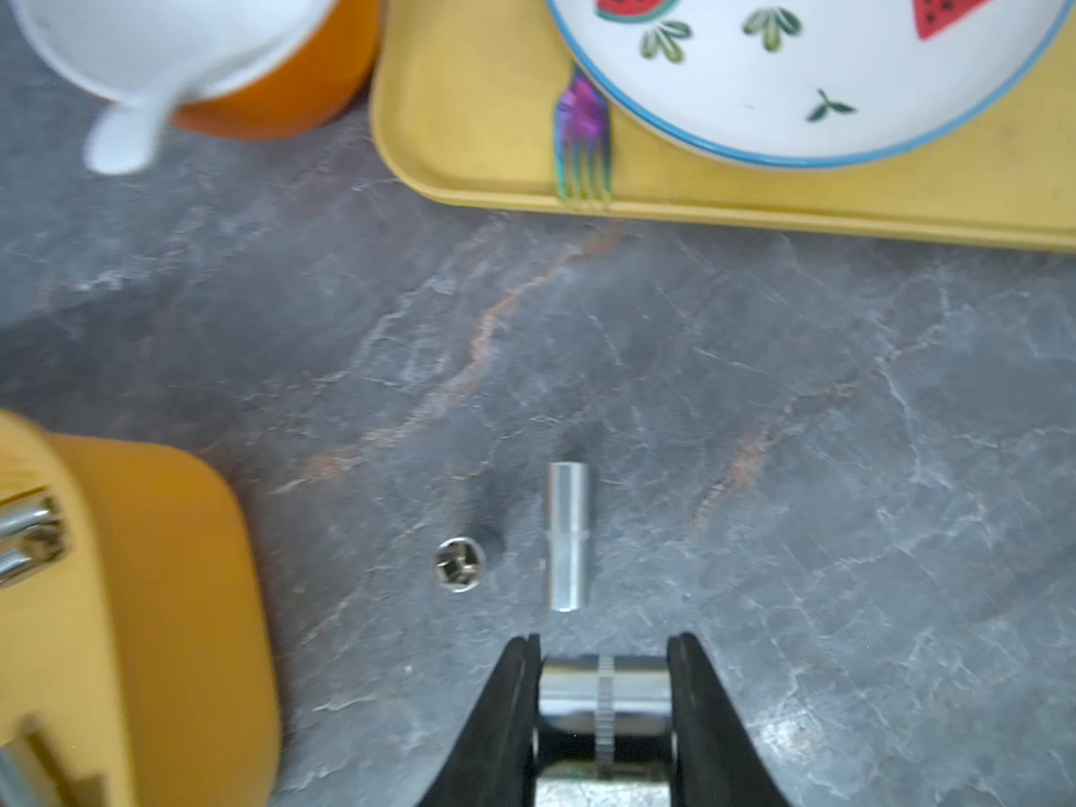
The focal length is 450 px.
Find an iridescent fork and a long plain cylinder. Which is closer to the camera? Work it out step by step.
Iridescent fork: pixel (580, 138), depth ≈ 18.2 cm
Long plain cylinder: pixel (567, 475), depth ≈ 16.0 cm
Compare the depths: 16.0 < 18.2
Closer: long plain cylinder
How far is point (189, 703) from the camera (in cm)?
12.8
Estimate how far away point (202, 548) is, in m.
0.15
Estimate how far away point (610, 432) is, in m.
0.18
